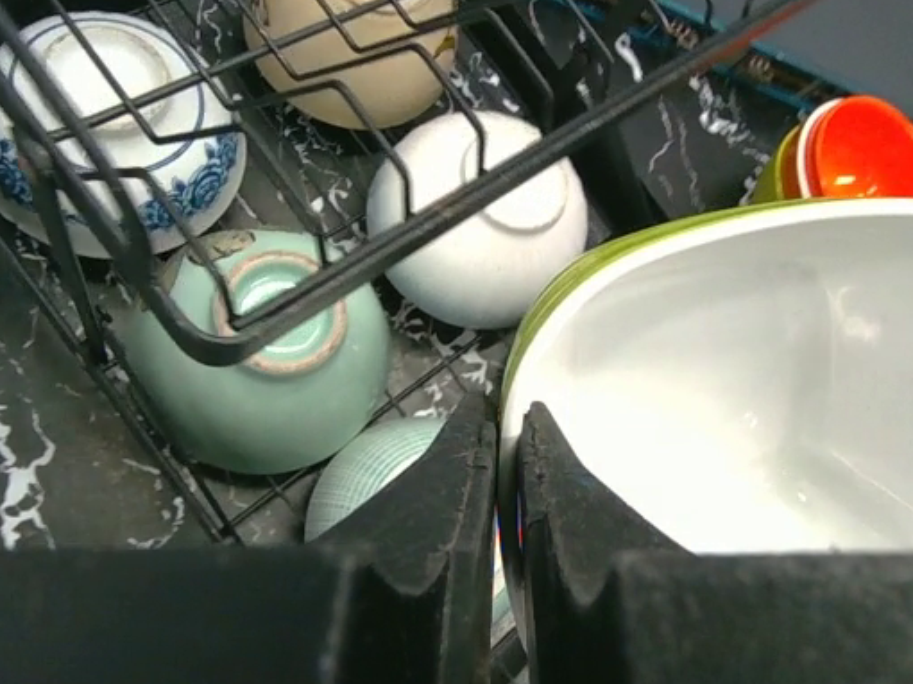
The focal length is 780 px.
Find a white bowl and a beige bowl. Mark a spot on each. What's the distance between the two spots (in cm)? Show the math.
White bowl: at (194, 165), depth ~ 34.2 cm
Beige bowl: at (392, 85), depth ~ 39.6 cm
Offset in the image plane ~ 9.5 cm
Depth offset = 39.6 - 34.2 = 5.4 cm
Straight-line distance = sqrt(offset in the image plane**2 + depth offset**2) = sqrt(9.5**2 + 5.4**2) = 10.9 cm
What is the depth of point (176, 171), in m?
0.336
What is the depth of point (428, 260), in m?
0.377
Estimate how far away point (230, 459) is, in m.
0.335
